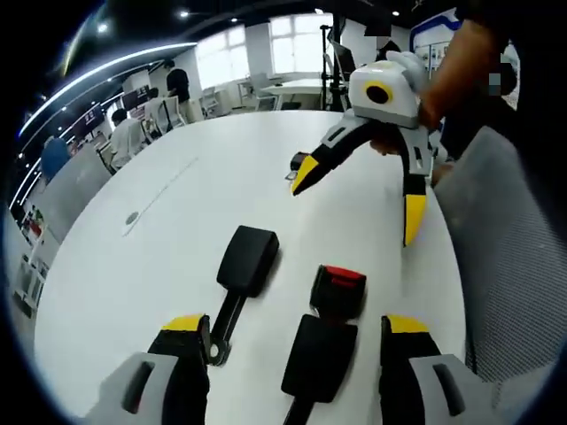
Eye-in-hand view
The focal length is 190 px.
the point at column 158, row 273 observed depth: 21.0 centimeters
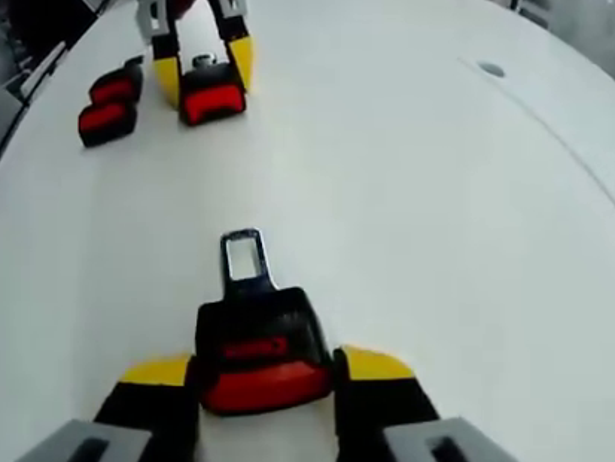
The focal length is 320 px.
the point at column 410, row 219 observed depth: 17.2 centimeters
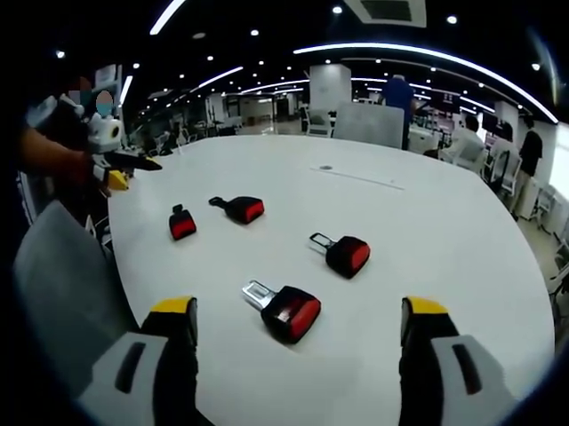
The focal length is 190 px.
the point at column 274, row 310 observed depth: 16.0 centimeters
